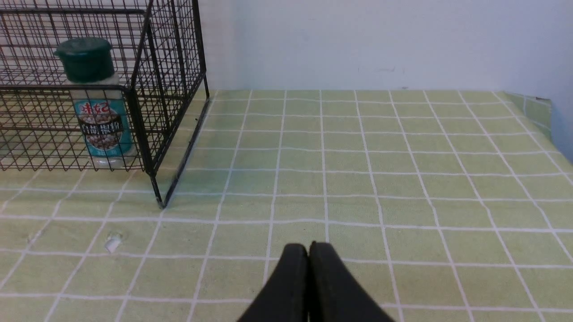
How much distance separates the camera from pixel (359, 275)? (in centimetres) 30.6 centimetres
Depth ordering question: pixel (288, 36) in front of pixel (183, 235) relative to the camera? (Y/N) N
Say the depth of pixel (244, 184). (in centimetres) 39.5 centimetres
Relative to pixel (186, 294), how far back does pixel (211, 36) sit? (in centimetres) 23.8 centimetres
